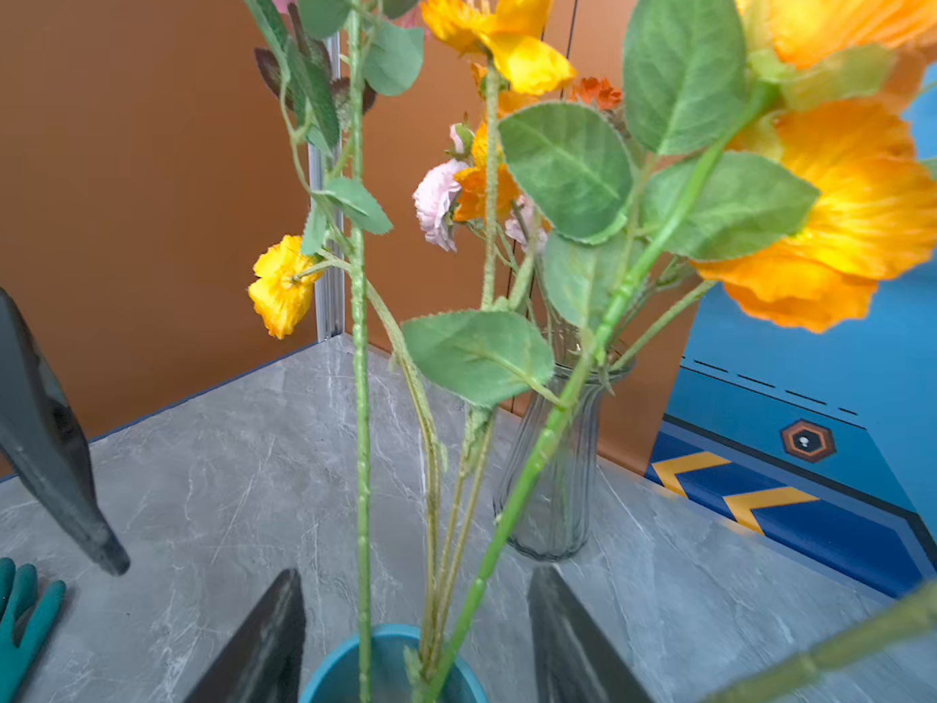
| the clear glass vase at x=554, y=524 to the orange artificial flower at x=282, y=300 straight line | 34 centimetres |
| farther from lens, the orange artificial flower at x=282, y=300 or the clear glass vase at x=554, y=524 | The clear glass vase |
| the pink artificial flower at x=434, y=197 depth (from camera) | 41 centimetres |
